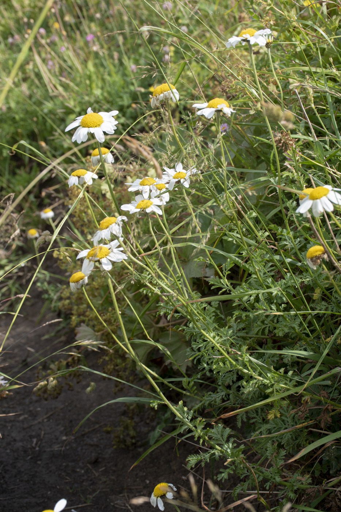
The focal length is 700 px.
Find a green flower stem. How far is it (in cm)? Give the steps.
Position in the image: (270, 134)
Endpoints: (249, 43), (288, 229)
Apparent size = sqrt((288 - 249)**2 + (229 - 43)**2) = 190 px
True size ~ 14.0 cm
Depth = focal length * true size / apparent size = 700 * 14.0 / 190 = 51.6 cm
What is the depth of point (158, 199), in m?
0.532
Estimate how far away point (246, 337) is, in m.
0.590
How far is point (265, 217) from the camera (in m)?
0.654
